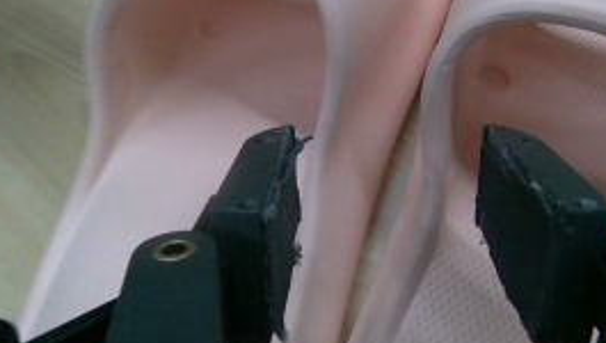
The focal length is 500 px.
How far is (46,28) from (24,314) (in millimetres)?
143

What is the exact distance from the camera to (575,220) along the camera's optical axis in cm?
6.4

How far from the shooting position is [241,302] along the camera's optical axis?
0.072 meters

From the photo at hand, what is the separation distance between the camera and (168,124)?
191 millimetres

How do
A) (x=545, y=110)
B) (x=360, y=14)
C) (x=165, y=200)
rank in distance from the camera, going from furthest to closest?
1. (x=165, y=200)
2. (x=545, y=110)
3. (x=360, y=14)

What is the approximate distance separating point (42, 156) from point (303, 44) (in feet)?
0.385

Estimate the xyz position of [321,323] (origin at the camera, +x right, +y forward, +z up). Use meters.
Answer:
(0.005, 0.126, -0.038)

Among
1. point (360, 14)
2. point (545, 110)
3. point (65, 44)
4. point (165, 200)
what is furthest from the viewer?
point (65, 44)

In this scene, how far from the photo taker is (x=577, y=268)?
6.5 cm

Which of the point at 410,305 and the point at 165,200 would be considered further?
the point at 165,200

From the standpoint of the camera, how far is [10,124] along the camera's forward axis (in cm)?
22.7

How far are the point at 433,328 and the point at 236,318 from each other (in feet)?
0.181

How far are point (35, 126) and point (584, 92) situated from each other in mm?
214

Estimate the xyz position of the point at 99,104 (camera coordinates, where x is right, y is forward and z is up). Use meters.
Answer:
(-0.071, 0.180, 0.024)

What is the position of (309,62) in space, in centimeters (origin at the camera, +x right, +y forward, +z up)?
(0.3, 18.3, 4.0)

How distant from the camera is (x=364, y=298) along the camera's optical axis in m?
0.156

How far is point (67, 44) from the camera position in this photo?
24.4cm

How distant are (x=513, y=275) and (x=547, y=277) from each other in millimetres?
11

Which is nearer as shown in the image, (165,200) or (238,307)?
(238,307)

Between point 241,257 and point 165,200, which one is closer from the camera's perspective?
point 241,257

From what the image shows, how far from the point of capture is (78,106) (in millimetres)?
223

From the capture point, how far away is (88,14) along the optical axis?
9.87 inches

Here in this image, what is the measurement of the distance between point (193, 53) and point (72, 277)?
0.091m
